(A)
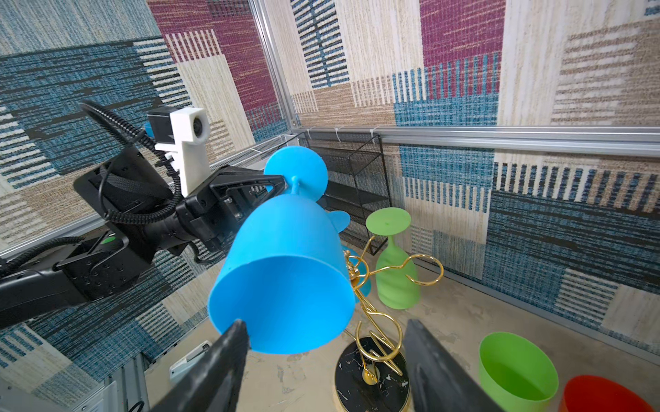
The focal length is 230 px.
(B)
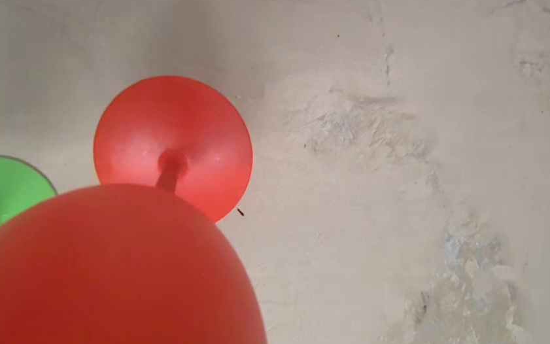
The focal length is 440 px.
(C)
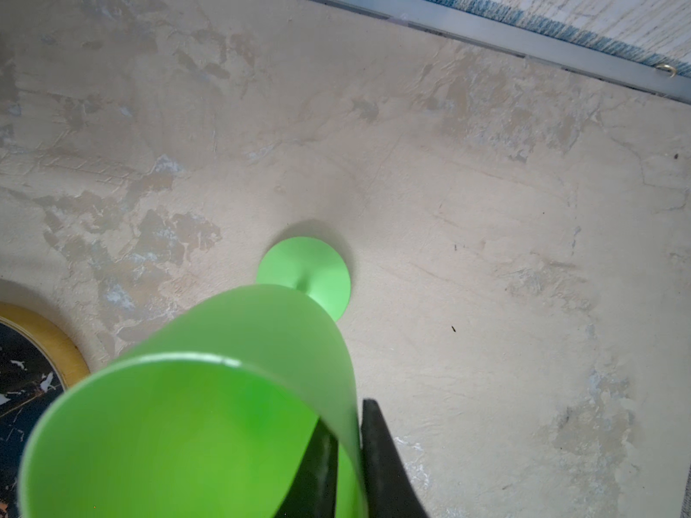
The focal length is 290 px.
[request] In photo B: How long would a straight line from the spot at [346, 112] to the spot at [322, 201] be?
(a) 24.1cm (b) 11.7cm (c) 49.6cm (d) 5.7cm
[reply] (d)
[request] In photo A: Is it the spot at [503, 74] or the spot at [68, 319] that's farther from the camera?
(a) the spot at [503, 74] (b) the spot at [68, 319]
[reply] (b)
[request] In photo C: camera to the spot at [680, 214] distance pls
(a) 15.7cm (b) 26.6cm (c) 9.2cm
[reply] (b)
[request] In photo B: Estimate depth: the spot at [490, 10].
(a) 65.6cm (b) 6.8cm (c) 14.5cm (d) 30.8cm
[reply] (d)
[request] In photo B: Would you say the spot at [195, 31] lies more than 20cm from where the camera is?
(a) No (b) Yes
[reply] (b)
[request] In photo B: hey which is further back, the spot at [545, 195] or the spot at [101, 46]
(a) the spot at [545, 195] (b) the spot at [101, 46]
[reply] (a)
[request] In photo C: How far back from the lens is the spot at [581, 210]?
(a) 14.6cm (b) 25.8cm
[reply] (b)
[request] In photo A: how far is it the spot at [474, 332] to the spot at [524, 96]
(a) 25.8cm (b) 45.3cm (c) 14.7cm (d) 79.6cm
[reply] (b)
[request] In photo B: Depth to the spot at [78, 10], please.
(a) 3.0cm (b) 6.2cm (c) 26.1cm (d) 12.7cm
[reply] (c)
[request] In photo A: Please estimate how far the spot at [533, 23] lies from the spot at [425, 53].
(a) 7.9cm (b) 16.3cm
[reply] (b)
